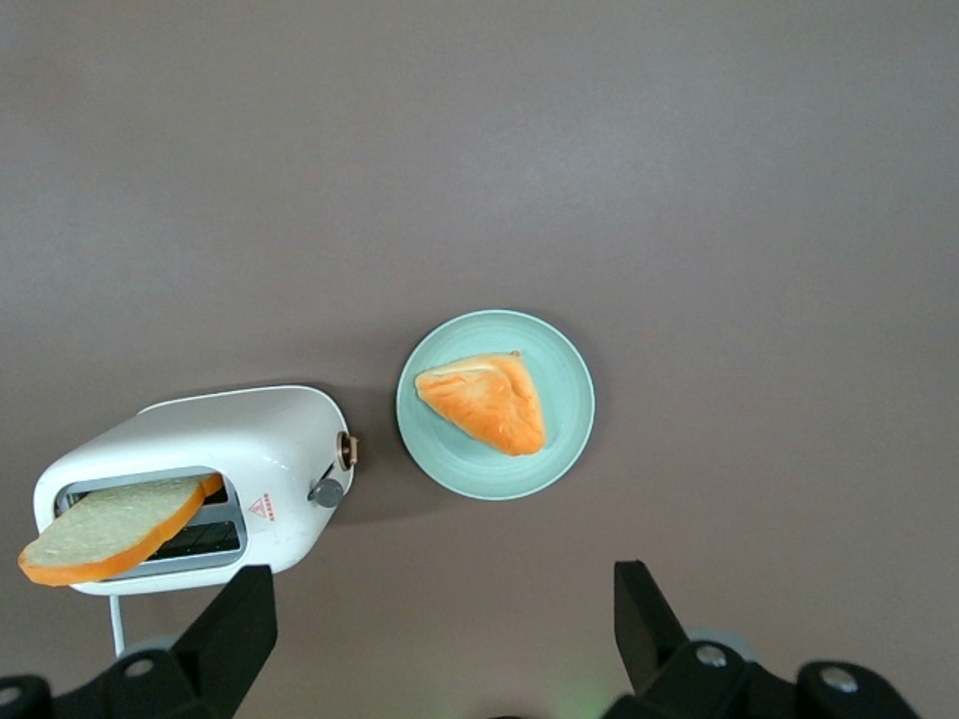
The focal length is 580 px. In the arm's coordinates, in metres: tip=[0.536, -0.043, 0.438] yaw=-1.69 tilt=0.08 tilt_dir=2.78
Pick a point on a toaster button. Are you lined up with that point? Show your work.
Toaster button: at (325, 489)
Where the gripper would land: (486, 325)
Offset right in the picture: about -0.130 m
Offset up in the picture: about -0.112 m
Picture right, in the arm's axes = (cos(yaw), sin(yaw)) = (cos(-1.69), sin(-1.69)) = (-0.119, -0.993)
Picture up, in the arm's axes = (-sin(yaw), cos(yaw)) = (0.993, -0.119)
Move = offset right * picture right + offset up * picture up = -0.130 * (-0.119, -0.993) + (-0.112) * (0.993, -0.119) = (-0.096, 0.142) m
Target = tip + move = (0.536, -0.043) + (-0.096, 0.142) = (0.440, 0.099) m
Distance to move = sqrt((-0.096)^2 + 0.142^2) = 0.171 m
Lined up (within 0.02 m)? 0.171 >= 0.02, so no
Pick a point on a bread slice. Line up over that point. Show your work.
Bread slice: at (113, 531)
Where the gripper would land: (486, 325)
Offset right in the picture: about -0.269 m
Offset up in the picture: about -0.118 m
Picture right, in the arm's axes = (cos(yaw), sin(yaw)) = (cos(-1.69), sin(-1.69)) = (-0.119, -0.993)
Picture up, in the arm's axes = (-sin(yaw), cos(yaw)) = (0.993, -0.119)
Move = offset right * picture right + offset up * picture up = -0.269 * (-0.119, -0.993) + (-0.118) * (0.993, -0.119) = (-0.085, 0.281) m
Target = tip + move = (0.536, -0.043) + (-0.085, 0.281) = (0.451, 0.238) m
Distance to move = sqrt((-0.085)^2 + 0.281^2) = 0.294 m
Lined up before the move (within 0.02 m)? 0.294 >= 0.02, so no
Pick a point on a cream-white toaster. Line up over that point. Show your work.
Cream-white toaster: at (197, 435)
Where the gripper would land: (486, 325)
Offset right in the picture: about -0.232 m
Offset up in the picture: about -0.066 m
Picture right, in the arm's axes = (cos(yaw), sin(yaw)) = (cos(-1.69), sin(-1.69)) = (-0.119, -0.993)
Picture up, in the arm's axes = (-sin(yaw), cos(yaw)) = (0.993, -0.119)
Move = offset right * picture right + offset up * picture up = -0.232 * (-0.119, -0.993) + (-0.066) * (0.993, -0.119) = (-0.038, 0.238) m
Target = tip + move = (0.536, -0.043) + (-0.038, 0.238) = (0.498, 0.195) m
Distance to move = sqrt((-0.038)^2 + 0.238^2) = 0.241 m
Lined up before the move (within 0.02 m)? 0.241 >= 0.02, so no
